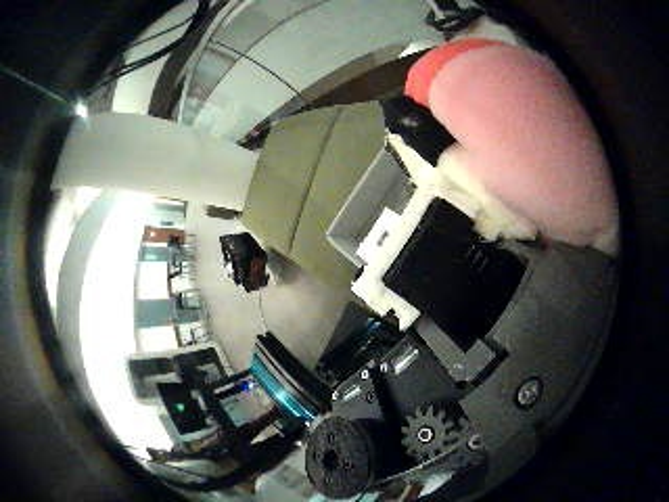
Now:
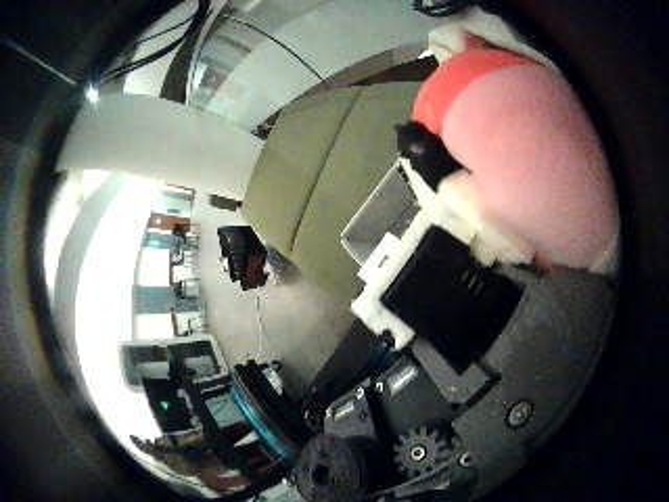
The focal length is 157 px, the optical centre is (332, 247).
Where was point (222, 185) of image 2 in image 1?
[222, 197]
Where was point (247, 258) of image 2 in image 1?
[249, 262]
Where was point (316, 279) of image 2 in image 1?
[315, 276]
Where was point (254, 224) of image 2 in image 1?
[253, 229]
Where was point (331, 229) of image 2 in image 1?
[322, 231]
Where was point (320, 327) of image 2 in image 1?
[320, 320]
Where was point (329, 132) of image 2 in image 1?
[316, 151]
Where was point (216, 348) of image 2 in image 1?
[220, 354]
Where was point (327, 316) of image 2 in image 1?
[325, 311]
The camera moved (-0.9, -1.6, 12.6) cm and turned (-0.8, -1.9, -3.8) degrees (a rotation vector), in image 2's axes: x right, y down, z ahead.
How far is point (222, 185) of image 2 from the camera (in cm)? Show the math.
Same point in image 1: (222, 197)
Lens distortion: too large to triangulate
Depth ~ 91.7 cm
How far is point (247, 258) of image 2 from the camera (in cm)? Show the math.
Same point in image 1: (249, 262)
Lens distortion: small
Without the rotation = (249, 262) rotated by (0.8, 1.9, 3.8) degrees = (255, 254)
Shift in x = 255 - 247 = 8 px, too small to triangulate
Depth ~ 96.4 cm
